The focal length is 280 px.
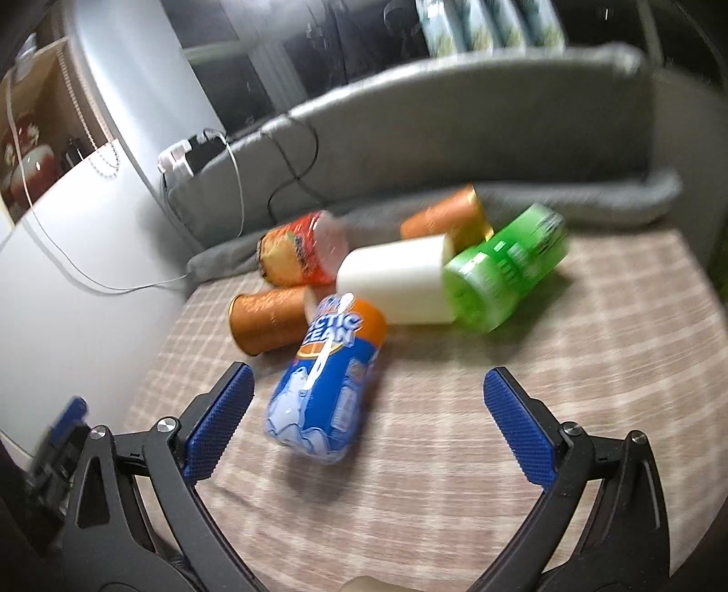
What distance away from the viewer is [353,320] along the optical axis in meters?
0.21

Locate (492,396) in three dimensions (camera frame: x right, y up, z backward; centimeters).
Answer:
(5.2, -4.4, -10.0)

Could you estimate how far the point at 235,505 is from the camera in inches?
6.86

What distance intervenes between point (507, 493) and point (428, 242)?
0.637 ft

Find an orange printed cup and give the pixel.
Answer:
(295, 251)

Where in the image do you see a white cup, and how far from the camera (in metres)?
(396, 280), 0.219 metres

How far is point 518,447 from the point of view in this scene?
74mm

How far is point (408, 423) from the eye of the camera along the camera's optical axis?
0.19 m

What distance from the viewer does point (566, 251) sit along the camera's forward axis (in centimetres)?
20.7

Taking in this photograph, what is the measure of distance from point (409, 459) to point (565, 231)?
0.23 metres

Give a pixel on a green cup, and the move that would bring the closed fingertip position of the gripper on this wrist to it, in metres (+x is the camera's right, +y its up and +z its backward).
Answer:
(504, 268), offset (0.100, 0.051, -0.058)

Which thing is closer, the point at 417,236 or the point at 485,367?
the point at 485,367

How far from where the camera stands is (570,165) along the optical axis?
25.4 cm

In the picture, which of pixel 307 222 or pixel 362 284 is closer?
pixel 362 284

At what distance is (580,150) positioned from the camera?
0.767 ft

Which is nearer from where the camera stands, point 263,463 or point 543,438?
point 543,438

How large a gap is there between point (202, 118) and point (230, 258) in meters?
0.47

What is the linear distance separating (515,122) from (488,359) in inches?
10.14

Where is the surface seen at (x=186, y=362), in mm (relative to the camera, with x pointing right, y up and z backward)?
(-270, -113, -349)

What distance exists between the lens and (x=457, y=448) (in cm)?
16.4
